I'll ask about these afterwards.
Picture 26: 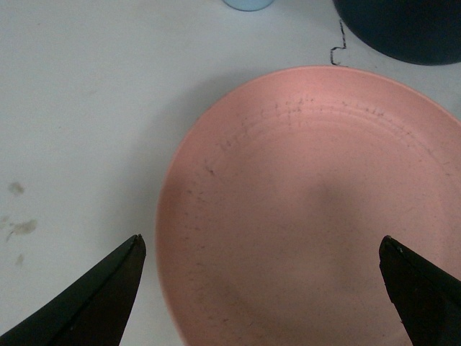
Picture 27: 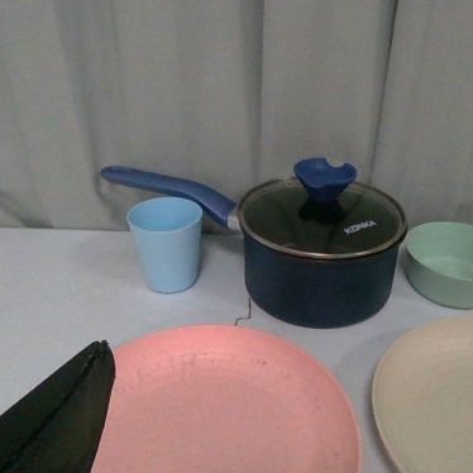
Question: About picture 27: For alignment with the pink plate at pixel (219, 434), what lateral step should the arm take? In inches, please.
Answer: 1.6 inches to the left

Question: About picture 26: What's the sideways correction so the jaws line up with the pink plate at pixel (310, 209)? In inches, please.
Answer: 1.8 inches to the right

